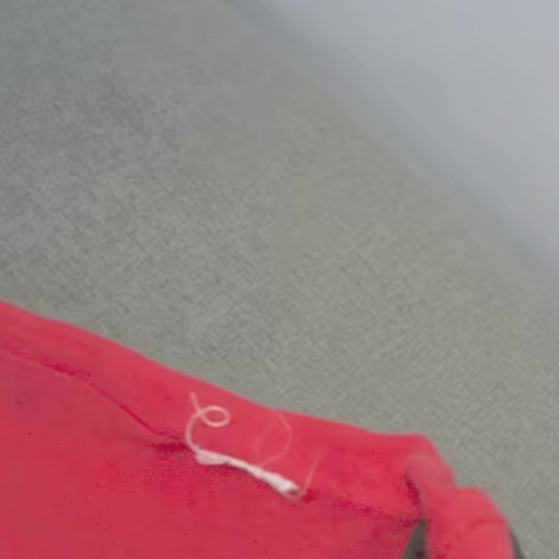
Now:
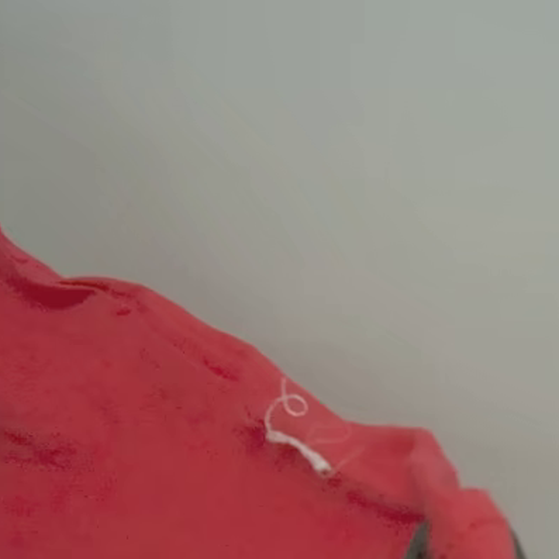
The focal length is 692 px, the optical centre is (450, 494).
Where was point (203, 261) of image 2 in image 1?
out of view
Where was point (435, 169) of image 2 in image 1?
out of view
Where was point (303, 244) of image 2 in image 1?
out of view
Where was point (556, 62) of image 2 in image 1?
out of view
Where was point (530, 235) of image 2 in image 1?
out of view
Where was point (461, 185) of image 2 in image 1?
out of view
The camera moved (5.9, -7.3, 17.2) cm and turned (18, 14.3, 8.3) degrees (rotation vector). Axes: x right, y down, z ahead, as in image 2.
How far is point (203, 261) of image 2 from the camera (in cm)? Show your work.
Same point in image 1: out of view, so can't triangulate
Depth ≈ 30.5 cm
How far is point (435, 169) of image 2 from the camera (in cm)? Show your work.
Same point in image 1: out of view, so can't triangulate
Depth ≈ 24.7 cm
